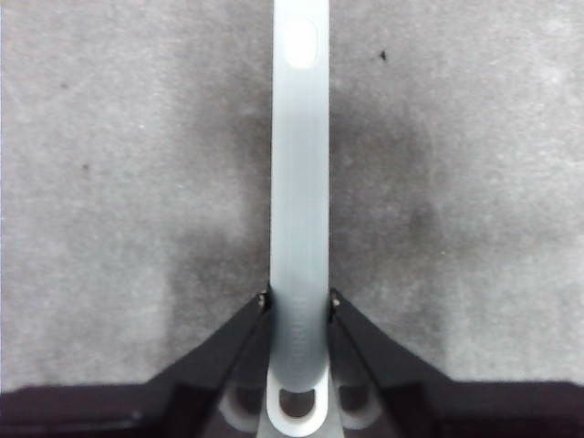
range to the point at (258, 244) ... 145 mm.
the point at (547, 149) depth ... 156 mm.
camera range to the point at (499, 335) ... 141 mm.
